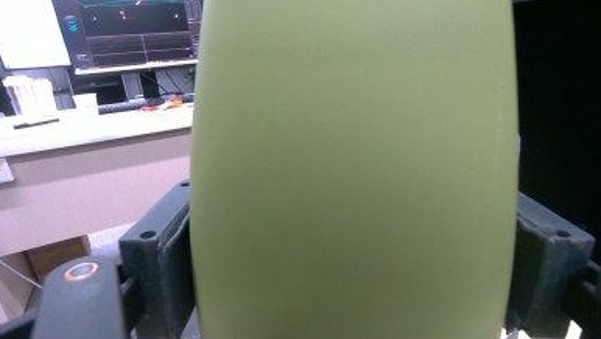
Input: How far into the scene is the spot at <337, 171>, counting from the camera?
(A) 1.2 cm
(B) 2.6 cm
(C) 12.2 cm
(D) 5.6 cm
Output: (D) 5.6 cm
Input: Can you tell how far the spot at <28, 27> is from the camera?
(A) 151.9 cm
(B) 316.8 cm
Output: (B) 316.8 cm
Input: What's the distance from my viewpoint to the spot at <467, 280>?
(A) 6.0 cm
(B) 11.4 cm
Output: (A) 6.0 cm
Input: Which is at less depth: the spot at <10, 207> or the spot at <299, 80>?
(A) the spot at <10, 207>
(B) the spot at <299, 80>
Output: (B) the spot at <299, 80>
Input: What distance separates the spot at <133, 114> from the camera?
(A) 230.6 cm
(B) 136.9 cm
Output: (B) 136.9 cm
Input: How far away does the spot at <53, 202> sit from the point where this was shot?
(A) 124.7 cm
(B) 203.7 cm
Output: (A) 124.7 cm
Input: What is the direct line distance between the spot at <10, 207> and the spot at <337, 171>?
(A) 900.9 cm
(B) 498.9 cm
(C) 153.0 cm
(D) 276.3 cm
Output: (C) 153.0 cm
